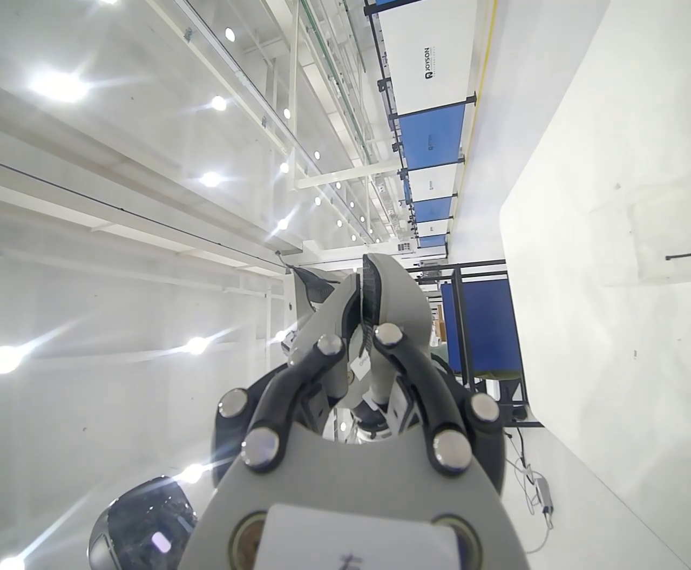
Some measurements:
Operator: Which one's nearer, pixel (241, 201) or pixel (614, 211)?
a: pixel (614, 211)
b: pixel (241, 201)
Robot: a: pixel (614, 211)
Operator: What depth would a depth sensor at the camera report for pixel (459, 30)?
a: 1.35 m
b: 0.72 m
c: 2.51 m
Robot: c: 2.51 m
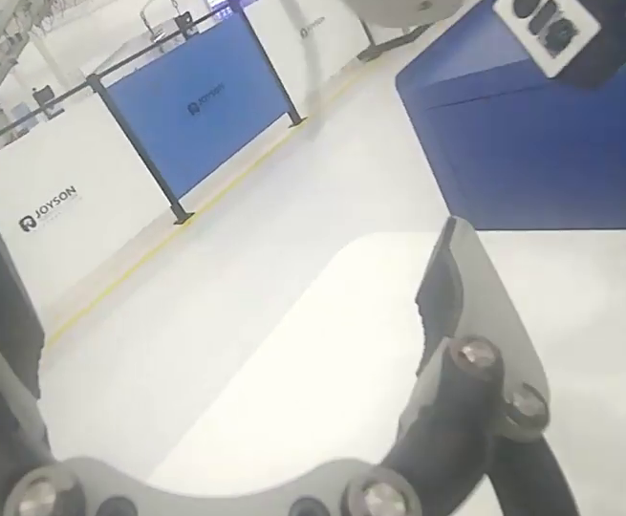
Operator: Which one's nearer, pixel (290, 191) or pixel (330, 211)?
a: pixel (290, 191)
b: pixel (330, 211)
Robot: b: pixel (330, 211)
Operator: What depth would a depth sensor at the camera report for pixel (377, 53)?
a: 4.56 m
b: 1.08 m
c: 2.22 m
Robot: a: 4.56 m
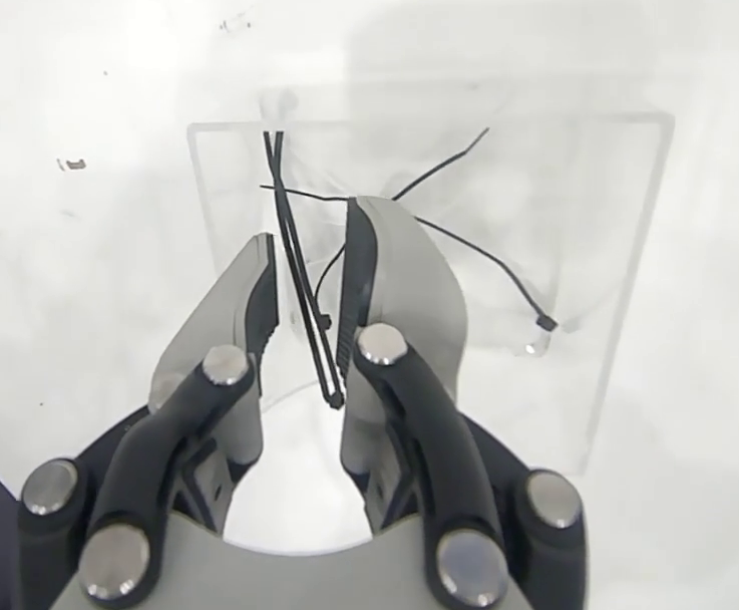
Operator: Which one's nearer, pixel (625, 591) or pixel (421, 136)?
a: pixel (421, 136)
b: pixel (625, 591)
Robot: a: pixel (421, 136)
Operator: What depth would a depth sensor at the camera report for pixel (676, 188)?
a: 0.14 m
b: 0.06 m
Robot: a: 0.14 m
